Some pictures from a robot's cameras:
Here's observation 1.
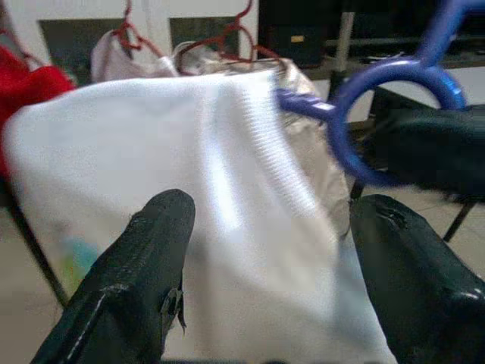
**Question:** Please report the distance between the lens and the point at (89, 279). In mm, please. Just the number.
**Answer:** 62

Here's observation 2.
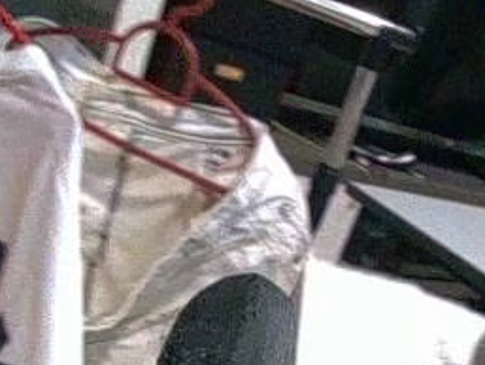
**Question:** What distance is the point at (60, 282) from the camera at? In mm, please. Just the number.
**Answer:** 520

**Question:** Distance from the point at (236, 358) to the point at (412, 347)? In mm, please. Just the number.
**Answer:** 31

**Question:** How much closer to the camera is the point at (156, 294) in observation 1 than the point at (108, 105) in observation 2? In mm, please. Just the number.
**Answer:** 628

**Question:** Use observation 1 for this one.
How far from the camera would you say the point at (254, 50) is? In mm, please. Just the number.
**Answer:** 559

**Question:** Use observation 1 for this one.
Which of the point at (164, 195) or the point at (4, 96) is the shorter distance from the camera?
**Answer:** point at (164, 195)

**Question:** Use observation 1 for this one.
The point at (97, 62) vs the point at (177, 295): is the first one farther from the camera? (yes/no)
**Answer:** yes

